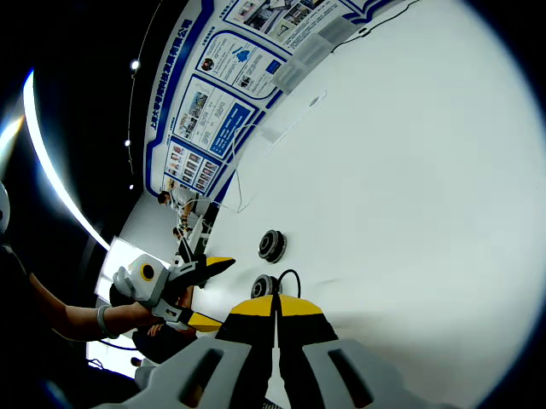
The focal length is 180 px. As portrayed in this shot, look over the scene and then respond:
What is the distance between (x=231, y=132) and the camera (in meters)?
2.421

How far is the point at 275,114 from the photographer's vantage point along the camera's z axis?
0.907 meters

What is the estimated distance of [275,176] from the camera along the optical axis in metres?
0.398

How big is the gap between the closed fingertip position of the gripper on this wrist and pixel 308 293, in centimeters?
4.6

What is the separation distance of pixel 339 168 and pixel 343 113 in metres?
0.130

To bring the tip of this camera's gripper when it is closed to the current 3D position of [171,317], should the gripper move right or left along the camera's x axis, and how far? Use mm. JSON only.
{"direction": "left", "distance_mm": 155}

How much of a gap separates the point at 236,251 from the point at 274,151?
30.7 centimetres

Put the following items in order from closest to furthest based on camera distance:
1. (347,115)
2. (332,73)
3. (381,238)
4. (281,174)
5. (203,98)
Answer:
(381,238) → (347,115) → (281,174) → (332,73) → (203,98)

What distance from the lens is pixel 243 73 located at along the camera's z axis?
1.669m

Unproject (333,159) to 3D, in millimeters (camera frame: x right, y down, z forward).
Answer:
(78, -68, 228)

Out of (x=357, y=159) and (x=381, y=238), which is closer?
(x=381, y=238)

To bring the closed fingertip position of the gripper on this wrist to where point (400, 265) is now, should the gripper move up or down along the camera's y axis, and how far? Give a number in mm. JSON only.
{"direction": "up", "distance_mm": 25}

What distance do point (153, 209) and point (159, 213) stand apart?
197 millimetres

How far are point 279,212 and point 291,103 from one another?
0.618 metres

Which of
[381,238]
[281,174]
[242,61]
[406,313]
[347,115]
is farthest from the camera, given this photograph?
[242,61]

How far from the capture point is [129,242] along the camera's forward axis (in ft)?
10.785

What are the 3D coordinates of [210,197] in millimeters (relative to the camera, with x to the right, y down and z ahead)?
(-1438, -291, 3755)

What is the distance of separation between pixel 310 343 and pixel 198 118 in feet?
9.303

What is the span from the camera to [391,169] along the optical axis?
138 millimetres

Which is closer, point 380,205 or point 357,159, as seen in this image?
point 380,205

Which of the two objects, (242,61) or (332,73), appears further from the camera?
(242,61)

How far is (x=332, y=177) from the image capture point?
0.701 ft

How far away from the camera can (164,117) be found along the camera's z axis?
2194 millimetres

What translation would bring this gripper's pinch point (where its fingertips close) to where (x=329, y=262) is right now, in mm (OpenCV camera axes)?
(45, -14, 30)

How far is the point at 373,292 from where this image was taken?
105 mm

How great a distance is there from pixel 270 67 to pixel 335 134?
6.691 feet

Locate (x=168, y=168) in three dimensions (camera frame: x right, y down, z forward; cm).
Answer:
(-220.7, -86.8, 315.8)
